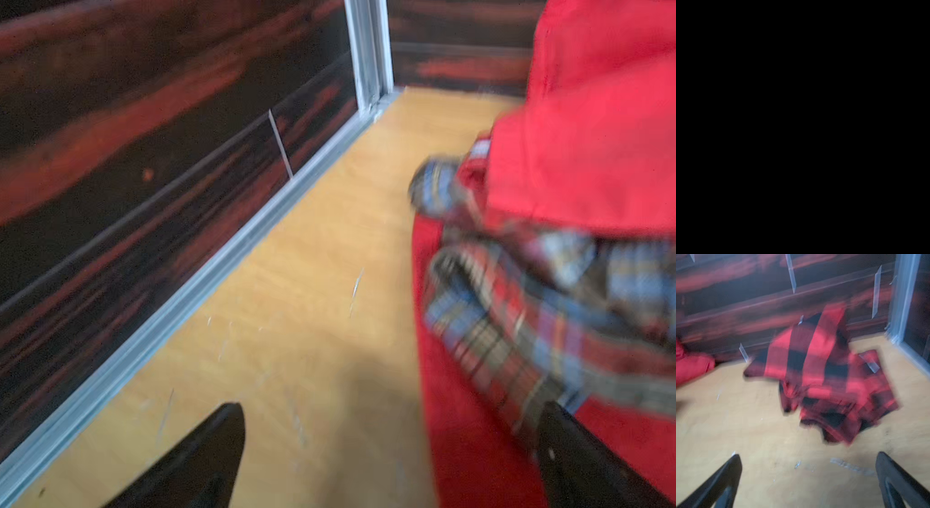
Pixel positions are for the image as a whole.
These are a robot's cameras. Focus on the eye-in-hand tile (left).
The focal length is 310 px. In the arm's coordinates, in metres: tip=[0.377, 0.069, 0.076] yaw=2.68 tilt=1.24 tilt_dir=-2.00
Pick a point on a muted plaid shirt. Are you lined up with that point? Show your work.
Muted plaid shirt: pixel (598, 300)
Going straight down, the gripper lands at: (392, 470)
Error right in the picture: about 0.097 m
Error up in the picture: about 0.048 m
Picture right, in the arm's axes = (cos(yaw), sin(yaw)) = (cos(2.68), sin(2.68)) = (-0.895, 0.445)
Picture up, in the arm's axes = (-sin(yaw), cos(yaw)) = (-0.445, -0.895)
Move = error right * picture right + error up * picture up = 0.097 * (-0.895, 0.445) + 0.048 * (-0.445, -0.895) = (-0.108, 0.000) m
Goal = tip + move = (0.377, 0.069) + (-0.108, 0.000) = (0.269, 0.069) m
Length of the move = sqrt((-0.108)^2 + 0.000^2) = 0.108 m
Lined up (within 0.02 m)? 0.108 >= 0.02, so no
